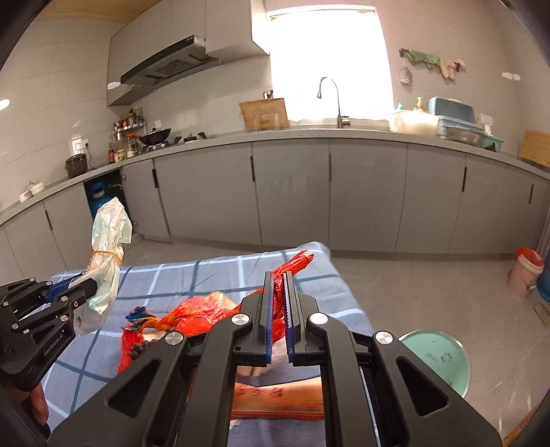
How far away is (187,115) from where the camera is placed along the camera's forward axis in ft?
5.622

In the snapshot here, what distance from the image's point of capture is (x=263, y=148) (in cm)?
112.0

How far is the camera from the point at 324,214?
3.899 feet

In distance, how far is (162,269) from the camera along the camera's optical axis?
1.532ft

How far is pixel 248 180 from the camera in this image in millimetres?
1227

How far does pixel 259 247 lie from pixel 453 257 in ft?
4.440

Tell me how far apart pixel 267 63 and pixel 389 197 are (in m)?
1.387

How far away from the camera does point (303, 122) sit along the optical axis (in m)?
1.503

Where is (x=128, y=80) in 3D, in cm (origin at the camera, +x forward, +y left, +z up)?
(121.2, 132.5, 130.4)

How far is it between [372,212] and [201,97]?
5.662 feet

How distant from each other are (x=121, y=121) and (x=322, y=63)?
2.098m

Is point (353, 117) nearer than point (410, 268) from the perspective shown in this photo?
No

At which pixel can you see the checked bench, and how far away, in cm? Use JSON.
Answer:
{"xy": [179, 275], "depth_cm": 44.3}

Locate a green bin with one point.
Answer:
(437, 358)

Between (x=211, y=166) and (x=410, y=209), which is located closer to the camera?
(x=410, y=209)

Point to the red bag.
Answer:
(220, 315)

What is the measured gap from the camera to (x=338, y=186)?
110.0 cm

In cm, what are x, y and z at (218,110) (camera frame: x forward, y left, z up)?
(162.7, 50.3, 101.5)

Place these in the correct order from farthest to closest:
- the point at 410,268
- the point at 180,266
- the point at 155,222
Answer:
the point at 155,222 > the point at 410,268 > the point at 180,266

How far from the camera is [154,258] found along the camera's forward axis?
1479 mm
